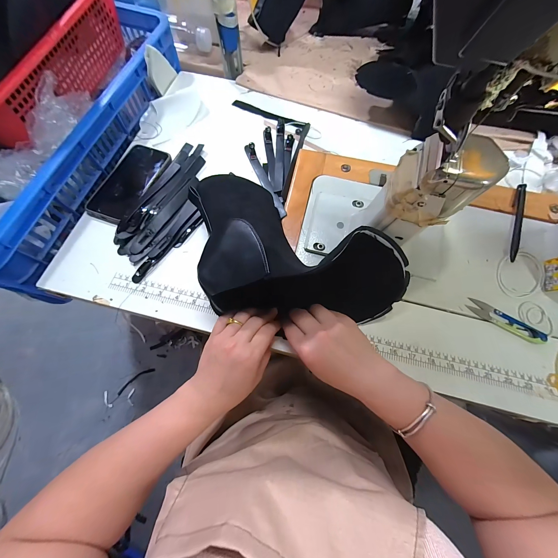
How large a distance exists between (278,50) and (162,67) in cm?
27.9

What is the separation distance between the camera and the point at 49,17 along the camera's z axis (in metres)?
0.371

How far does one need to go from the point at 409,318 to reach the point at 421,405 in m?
0.129

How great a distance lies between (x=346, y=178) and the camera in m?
0.403

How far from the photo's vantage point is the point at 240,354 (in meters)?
0.259

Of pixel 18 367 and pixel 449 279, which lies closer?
pixel 449 279

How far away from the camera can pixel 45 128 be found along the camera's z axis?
0.356 m

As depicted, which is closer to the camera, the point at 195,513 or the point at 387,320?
the point at 195,513

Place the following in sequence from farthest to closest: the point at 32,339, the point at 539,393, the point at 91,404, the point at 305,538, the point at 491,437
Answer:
the point at 32,339 > the point at 91,404 > the point at 539,393 > the point at 491,437 > the point at 305,538

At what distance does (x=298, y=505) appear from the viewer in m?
0.191

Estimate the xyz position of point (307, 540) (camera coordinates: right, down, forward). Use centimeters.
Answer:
(2.0, 18.5, 17.0)

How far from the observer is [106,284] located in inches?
13.68

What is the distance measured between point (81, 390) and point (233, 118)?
1.173 metres

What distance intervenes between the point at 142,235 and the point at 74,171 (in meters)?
0.176

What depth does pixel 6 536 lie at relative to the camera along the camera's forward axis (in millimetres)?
201

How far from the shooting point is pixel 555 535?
0.193 metres

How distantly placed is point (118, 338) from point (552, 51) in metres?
1.272

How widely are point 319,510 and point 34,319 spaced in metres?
1.444

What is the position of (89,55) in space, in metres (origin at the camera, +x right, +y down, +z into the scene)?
(-0.354, -0.416, 0.448)

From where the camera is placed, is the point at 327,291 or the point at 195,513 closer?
the point at 195,513

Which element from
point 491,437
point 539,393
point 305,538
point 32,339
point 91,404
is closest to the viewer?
point 305,538

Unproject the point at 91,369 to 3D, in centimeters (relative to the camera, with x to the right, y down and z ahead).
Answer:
(-79.0, 38.1, 101.3)

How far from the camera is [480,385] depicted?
0.313 m
